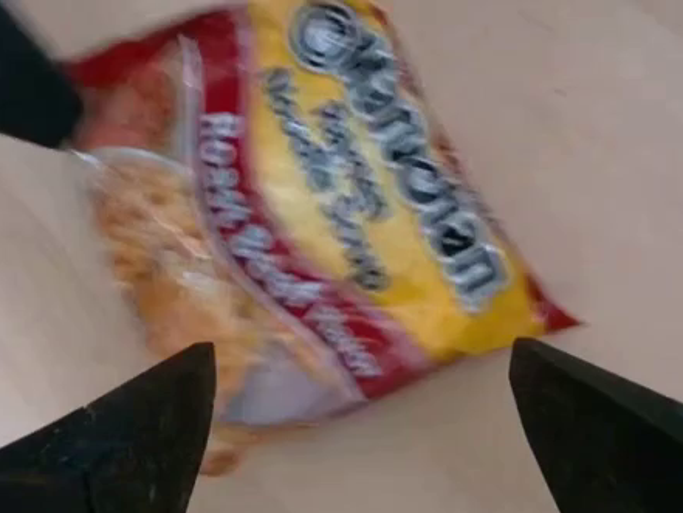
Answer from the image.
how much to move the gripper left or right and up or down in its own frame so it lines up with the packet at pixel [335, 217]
0.006 m to the left, 0.025 m up.
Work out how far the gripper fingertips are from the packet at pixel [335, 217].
0.040 m.
